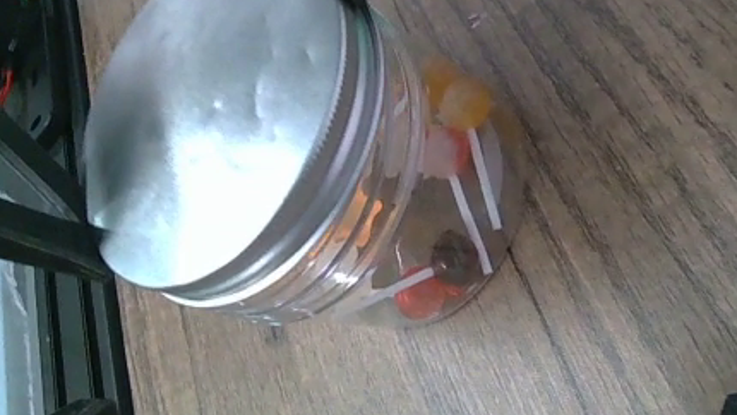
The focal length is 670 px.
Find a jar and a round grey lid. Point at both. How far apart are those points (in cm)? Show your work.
Jar: pixel (292, 167), depth ≈ 12.5 cm
Round grey lid: pixel (215, 98), depth ≈ 14.4 cm
Offset across the image ≈ 2.5 cm
Depth offset = 14.4 - 12.5 = 1.9 cm
Distance = √(offset across the image² + depth offset²) = √(2.5² + 1.9²) = 3.1 cm
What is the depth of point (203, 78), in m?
0.15
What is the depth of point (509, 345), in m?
0.17
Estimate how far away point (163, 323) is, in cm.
27.2
